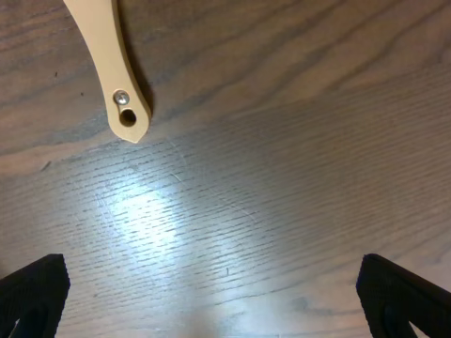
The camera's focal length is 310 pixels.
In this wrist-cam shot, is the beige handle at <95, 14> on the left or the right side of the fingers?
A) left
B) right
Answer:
A
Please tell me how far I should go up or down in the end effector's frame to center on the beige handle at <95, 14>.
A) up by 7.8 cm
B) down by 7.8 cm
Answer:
A
